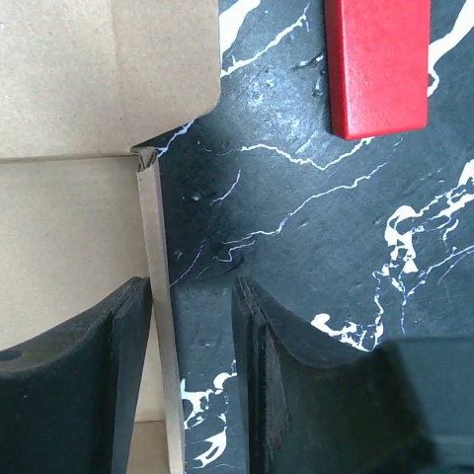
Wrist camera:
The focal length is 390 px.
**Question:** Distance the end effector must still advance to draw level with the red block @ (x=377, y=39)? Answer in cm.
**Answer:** 4 centimetres

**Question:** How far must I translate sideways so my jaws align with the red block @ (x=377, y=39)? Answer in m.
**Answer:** 0.06 metres to the right

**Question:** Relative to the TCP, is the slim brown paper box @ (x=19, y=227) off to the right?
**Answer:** No

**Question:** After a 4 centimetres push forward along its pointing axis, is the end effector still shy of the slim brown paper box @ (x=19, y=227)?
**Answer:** No

